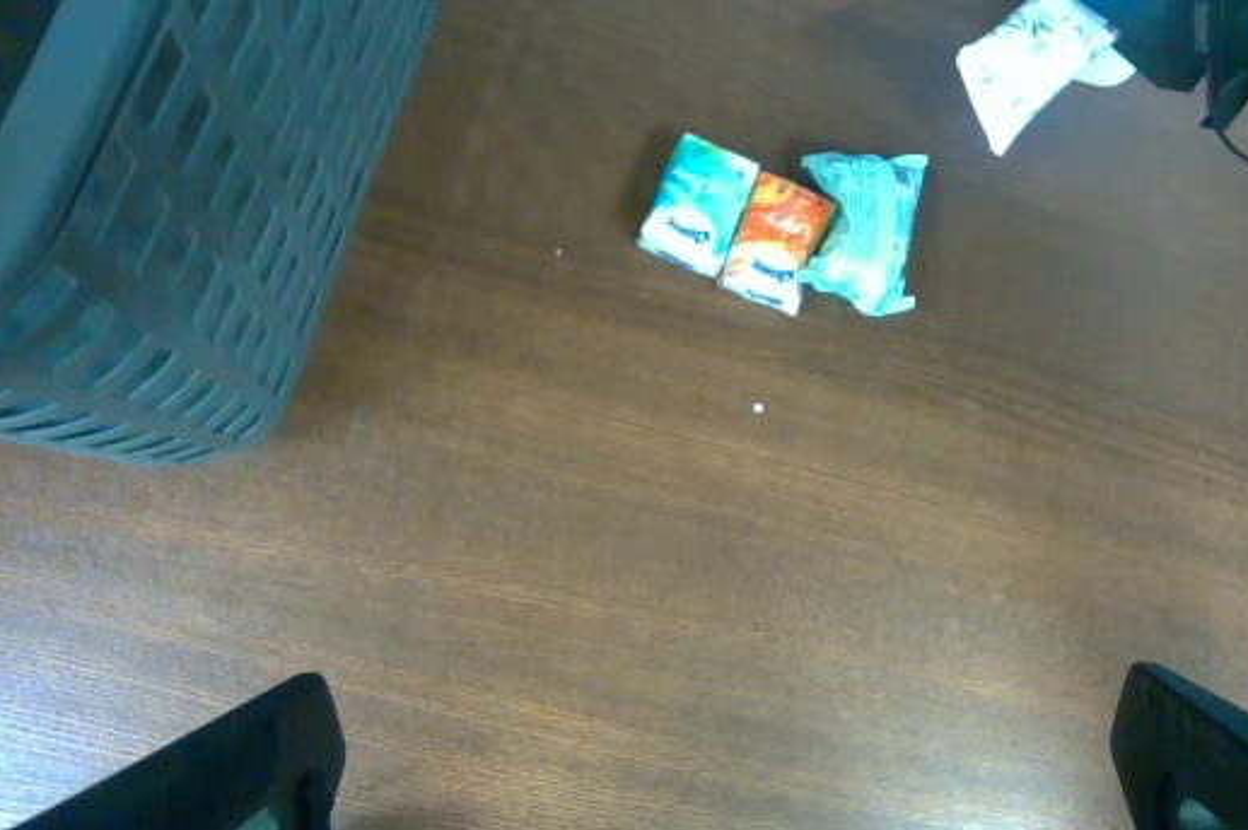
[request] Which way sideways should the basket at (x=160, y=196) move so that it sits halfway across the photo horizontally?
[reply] right
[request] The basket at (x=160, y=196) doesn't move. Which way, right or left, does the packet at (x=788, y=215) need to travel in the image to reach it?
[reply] left
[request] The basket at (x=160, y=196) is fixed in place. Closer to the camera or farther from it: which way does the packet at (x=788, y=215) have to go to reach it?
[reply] closer
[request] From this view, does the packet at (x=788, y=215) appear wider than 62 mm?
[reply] no
